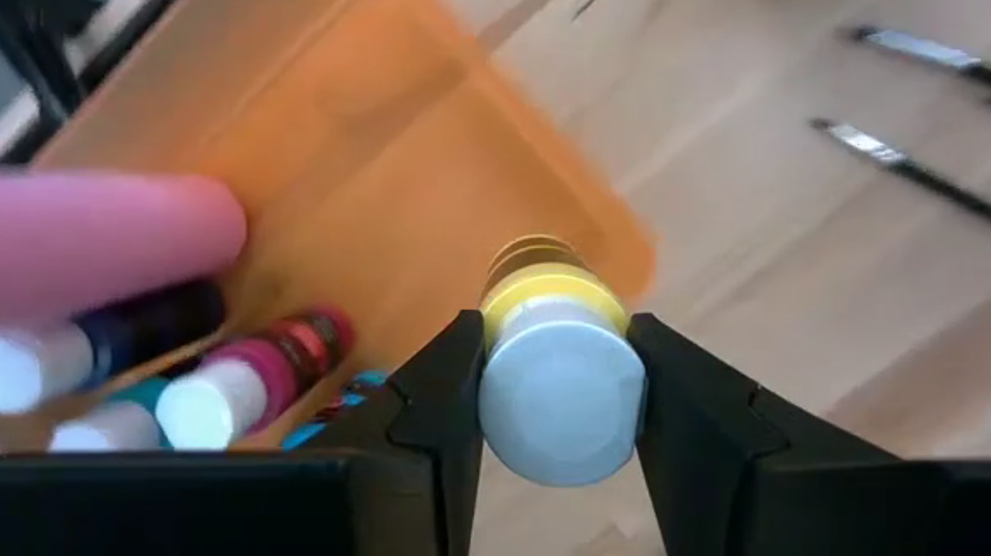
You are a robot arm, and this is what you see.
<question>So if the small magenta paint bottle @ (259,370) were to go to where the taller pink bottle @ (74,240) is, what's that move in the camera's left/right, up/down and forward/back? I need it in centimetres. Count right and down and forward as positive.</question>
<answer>(-4.9, -4.6, -2.2)</answer>
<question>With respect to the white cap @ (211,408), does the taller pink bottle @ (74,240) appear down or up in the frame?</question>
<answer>up</answer>
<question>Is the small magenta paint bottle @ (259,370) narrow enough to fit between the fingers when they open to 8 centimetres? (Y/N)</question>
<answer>Y</answer>
